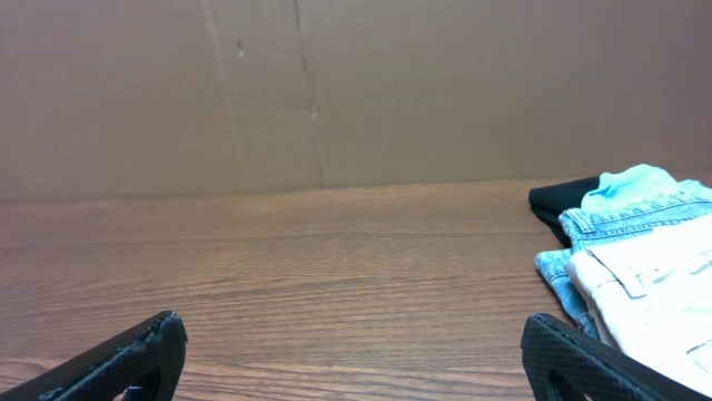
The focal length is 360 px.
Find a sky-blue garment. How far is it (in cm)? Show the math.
Position in the image: (643, 179)
Edge pixels: (588, 193), (669, 175)
Apparent span = sqrt((669 - 588)^2 + (193 - 175)^2) = 83 px
Actual span ≈ 10.3 cm
Depth = focal length * actual span / apparent span = 360 * 10.3 / 83 = 44.7 cm
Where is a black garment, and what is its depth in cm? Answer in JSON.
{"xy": [554, 198], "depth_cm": 46.2}
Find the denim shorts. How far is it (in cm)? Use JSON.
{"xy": [626, 218], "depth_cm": 36.5}
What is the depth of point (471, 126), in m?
0.580
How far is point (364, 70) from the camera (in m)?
0.560
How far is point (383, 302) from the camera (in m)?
0.367
